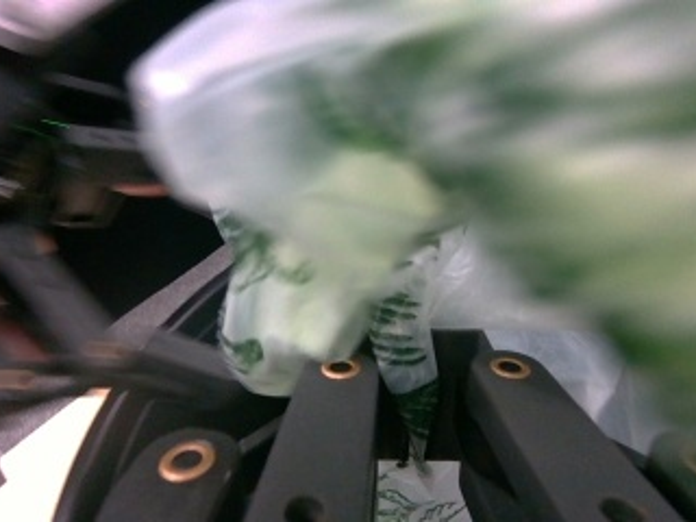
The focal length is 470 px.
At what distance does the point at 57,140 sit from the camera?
0.15m

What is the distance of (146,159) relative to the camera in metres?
0.17

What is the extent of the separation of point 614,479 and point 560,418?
1.1cm

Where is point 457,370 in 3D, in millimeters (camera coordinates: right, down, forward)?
(19, 19, 83)

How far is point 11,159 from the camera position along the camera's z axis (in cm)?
14.1

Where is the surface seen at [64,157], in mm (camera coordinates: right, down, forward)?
(-92, -34, 154)

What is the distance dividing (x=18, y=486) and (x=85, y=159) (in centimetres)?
50.3

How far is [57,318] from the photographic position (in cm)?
12.4

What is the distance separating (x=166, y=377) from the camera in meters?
0.12

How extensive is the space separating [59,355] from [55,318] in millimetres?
10

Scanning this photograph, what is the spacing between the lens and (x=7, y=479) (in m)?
0.50

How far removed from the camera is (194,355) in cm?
12.5

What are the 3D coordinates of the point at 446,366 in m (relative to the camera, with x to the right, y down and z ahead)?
(0.018, 0.019, 0.084)

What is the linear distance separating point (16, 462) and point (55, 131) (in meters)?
0.52

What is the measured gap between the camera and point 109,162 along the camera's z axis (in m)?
0.16

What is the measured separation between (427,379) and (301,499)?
3.7 centimetres

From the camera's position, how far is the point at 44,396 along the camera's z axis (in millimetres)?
118
